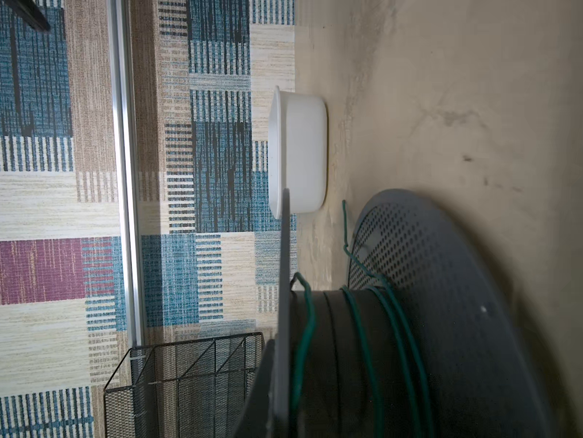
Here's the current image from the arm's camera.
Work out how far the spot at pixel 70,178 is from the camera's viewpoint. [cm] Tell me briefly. The depth of the spot at pixel 70,178 is 54.3 centimetres.
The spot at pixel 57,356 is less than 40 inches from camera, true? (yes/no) yes
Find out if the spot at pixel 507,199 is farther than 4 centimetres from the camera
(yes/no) yes
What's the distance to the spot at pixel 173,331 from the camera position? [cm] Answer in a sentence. From the lens, the spot at pixel 173,331 is about 61.9 centimetres away.
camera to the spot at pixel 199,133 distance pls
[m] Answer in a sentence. From where the picture was taken, the spot at pixel 199,133 is about 0.583 metres away.
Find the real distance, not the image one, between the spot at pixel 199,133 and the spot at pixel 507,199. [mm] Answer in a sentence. A string stretched from the spot at pixel 199,133 to the spot at pixel 507,199 would measure 608 millimetres.
